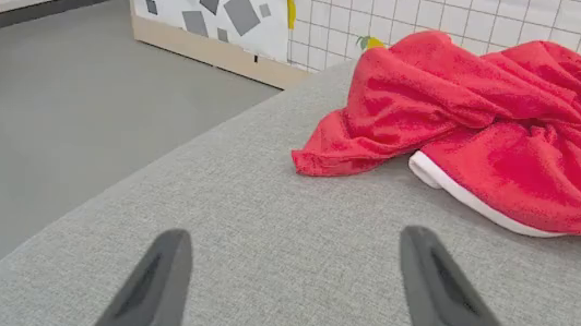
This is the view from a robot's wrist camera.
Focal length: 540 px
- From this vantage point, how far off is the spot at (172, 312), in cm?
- 9.1cm.
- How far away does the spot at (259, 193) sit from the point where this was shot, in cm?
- About 33.7cm.
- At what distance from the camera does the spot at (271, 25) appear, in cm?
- 125.6cm, roughly.
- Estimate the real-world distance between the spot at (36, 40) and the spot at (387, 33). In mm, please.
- approx 1102mm
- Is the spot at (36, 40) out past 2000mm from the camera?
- no
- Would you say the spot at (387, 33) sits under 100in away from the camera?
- yes
